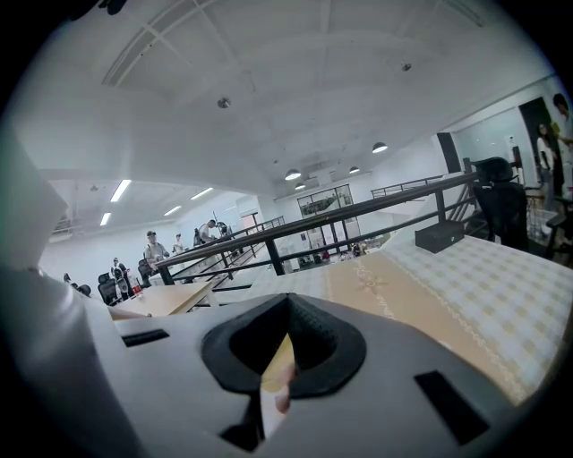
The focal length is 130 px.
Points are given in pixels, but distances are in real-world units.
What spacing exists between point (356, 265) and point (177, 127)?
127.95 inches

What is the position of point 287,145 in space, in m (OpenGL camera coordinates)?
(-0.004, 2.788, -4.181)

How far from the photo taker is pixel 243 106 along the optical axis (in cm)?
232.6

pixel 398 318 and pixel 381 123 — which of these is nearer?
pixel 398 318

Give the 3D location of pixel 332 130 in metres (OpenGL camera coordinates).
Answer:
(1.477, 3.224, -3.795)

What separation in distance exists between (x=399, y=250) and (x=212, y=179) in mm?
3314

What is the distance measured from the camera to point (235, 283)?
260.0 cm

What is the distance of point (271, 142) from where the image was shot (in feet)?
12.590

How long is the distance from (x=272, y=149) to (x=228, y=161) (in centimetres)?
161.2

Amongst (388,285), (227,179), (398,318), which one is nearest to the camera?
(398,318)

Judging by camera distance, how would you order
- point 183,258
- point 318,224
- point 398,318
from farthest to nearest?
point 183,258, point 318,224, point 398,318

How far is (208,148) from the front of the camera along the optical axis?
2.559 m

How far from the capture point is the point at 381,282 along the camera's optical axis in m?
0.426

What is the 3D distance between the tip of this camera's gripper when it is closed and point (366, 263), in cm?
64.7

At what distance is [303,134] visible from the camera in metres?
3.801

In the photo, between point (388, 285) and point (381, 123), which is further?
point (381, 123)

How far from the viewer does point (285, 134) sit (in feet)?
11.899

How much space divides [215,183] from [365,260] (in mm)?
3187

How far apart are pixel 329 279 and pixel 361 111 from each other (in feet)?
15.920

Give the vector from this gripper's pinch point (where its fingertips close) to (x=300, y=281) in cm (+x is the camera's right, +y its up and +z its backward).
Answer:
(6.9, -21.7, -53.9)

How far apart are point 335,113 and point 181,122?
3.814 meters

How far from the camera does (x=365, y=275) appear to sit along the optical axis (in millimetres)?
506

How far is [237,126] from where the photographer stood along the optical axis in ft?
9.223

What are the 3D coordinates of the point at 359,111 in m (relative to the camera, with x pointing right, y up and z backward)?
(2.119, 3.446, -2.993)

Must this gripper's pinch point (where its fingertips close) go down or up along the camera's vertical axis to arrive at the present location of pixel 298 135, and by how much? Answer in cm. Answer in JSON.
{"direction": "up", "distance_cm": 296.3}

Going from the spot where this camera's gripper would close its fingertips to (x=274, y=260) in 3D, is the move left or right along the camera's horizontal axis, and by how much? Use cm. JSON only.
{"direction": "left", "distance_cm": 9.6}

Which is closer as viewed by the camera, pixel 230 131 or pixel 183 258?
pixel 183 258
